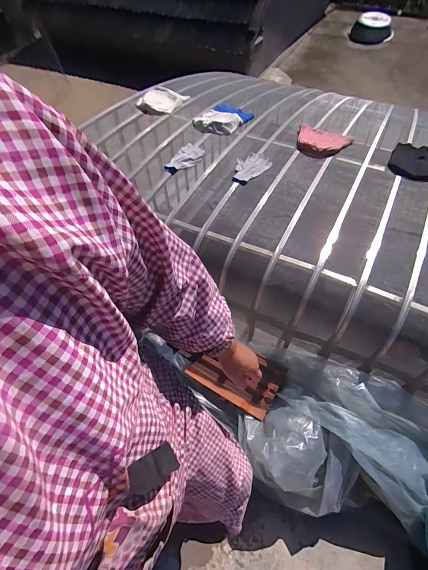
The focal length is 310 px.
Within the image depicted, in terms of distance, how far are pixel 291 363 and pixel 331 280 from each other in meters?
0.355

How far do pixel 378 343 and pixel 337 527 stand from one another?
25.47 inches

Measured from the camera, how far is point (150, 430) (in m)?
0.337

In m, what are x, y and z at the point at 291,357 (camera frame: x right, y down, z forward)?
(0.301, 0.284, 1.155)

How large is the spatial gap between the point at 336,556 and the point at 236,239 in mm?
1127

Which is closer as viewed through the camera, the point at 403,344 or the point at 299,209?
the point at 403,344

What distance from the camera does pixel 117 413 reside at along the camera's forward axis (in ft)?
0.697

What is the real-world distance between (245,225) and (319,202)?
33.6 cm

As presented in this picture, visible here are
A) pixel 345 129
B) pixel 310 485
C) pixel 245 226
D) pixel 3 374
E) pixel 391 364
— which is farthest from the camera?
pixel 345 129

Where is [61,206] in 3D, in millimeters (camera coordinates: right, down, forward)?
(-86, -44, 179)

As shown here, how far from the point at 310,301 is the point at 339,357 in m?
0.242

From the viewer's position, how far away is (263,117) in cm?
170.6

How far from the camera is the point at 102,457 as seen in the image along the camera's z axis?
0.202 meters

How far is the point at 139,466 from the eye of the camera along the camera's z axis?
12.17 inches

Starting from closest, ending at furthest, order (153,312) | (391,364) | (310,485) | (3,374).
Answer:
(3,374) → (153,312) → (310,485) → (391,364)

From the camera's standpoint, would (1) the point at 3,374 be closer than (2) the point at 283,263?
Yes

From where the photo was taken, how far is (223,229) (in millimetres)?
1191

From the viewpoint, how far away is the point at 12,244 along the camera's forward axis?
143 mm

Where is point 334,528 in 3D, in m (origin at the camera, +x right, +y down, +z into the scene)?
(0.413, 0.831, 0.981)

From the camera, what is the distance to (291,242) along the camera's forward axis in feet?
3.715

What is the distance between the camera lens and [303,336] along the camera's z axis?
3.596ft

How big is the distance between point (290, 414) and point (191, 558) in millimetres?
570

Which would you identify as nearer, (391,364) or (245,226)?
(391,364)
